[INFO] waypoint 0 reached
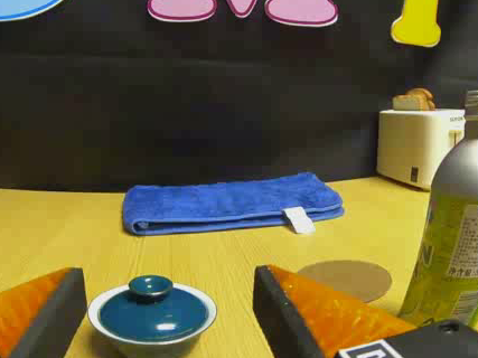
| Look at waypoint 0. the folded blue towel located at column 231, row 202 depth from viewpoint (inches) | 22 |
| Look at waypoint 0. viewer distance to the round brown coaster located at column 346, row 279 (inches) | 13 |
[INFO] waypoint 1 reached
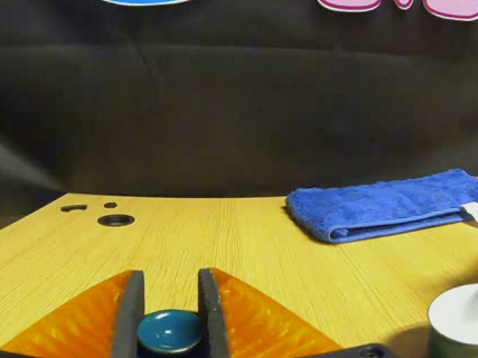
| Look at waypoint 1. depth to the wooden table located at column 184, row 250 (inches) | 17 |
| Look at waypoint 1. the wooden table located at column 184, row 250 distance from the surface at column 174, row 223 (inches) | 4 |
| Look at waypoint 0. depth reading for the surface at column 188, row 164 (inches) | 27 |
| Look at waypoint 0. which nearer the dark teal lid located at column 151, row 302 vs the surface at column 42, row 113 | dark teal lid located at column 151, row 302 |
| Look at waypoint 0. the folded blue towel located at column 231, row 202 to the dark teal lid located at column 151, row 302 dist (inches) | 14 |
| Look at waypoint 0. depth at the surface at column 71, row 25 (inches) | 20 |
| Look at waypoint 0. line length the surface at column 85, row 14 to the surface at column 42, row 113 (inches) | 9 |
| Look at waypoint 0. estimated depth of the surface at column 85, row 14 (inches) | 20 |
